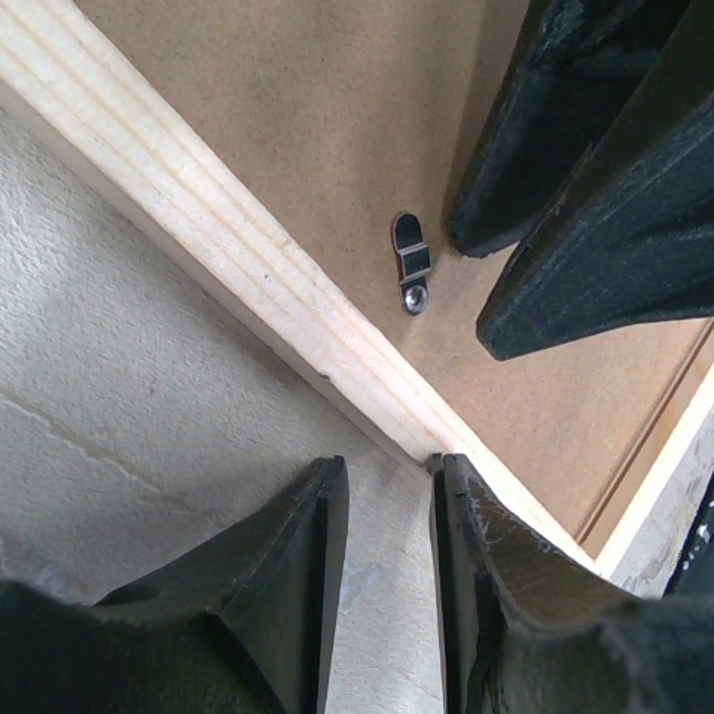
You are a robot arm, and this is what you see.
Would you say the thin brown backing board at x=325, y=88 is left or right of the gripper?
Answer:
Pretty sure it's left.
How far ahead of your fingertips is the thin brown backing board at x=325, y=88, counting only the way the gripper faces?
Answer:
That'd be 3.9 centimeters.
